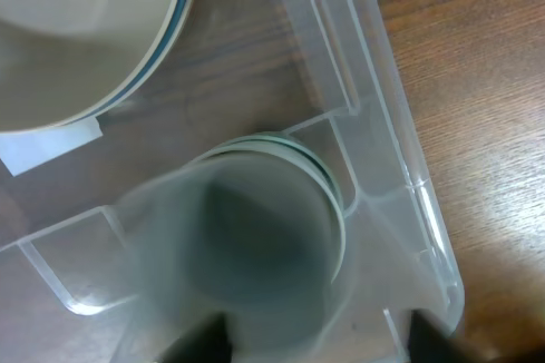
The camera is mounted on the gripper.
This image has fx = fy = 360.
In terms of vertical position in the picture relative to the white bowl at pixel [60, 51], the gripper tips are further down.
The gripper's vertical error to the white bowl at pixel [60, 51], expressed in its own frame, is 5.9 centimetres up.
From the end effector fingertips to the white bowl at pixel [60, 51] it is 21.6 centimetres.
